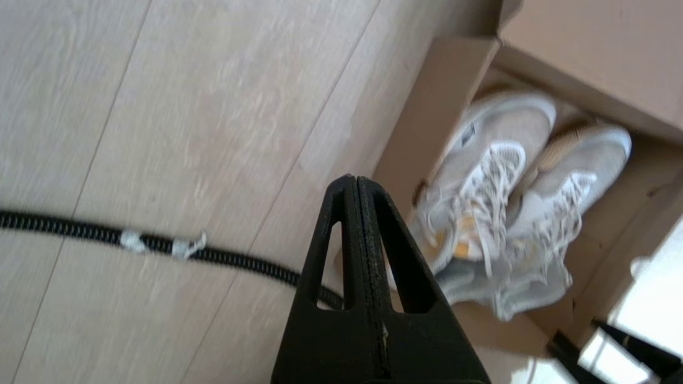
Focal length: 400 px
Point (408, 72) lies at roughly 0.479 m from the camera.
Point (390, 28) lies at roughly 0.458 m from the camera.
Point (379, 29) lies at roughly 0.455 m from the camera.
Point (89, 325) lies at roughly 0.503 m from the camera.
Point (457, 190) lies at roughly 0.465 m from the camera.
